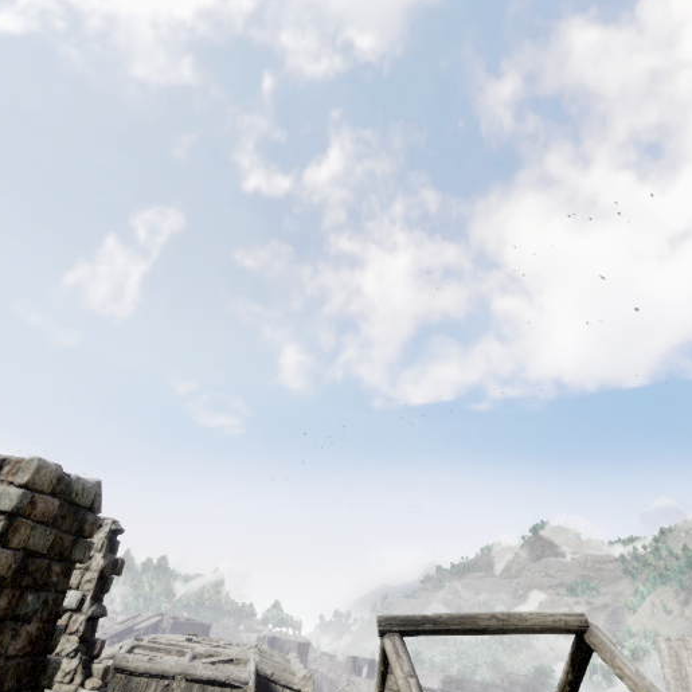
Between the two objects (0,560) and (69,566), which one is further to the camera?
(69,566)

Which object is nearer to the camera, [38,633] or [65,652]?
[38,633]

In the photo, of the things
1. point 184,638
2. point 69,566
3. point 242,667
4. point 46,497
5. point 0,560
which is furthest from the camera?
point 184,638

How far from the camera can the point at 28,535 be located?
6.66m

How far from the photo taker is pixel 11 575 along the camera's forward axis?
653 centimetres

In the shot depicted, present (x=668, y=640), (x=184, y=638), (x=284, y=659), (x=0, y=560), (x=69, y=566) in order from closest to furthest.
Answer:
(x=0, y=560), (x=69, y=566), (x=184, y=638), (x=284, y=659), (x=668, y=640)

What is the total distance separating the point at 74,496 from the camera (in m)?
7.48

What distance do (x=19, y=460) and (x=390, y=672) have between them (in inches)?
361

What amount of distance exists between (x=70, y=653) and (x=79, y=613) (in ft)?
2.47

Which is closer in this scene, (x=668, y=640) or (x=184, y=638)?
(x=184, y=638)

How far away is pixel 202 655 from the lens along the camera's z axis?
1682cm

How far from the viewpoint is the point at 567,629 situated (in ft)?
34.9

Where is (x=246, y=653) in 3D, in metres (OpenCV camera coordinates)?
(-4.29, 13.29, 19.80)

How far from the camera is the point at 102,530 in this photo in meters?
11.6

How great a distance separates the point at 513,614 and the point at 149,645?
1346cm

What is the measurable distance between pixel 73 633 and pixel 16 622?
4734 millimetres

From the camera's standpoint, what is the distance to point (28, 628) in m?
6.96

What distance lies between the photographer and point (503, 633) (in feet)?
35.0

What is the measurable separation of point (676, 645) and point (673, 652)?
1.08 m

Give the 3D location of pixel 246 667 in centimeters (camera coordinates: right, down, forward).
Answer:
(-359, 1162, 1662)

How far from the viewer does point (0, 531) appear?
20.6 feet

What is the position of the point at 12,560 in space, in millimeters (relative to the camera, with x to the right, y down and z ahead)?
(-4747, 3026, 6460)

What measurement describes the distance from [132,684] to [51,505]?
11173mm
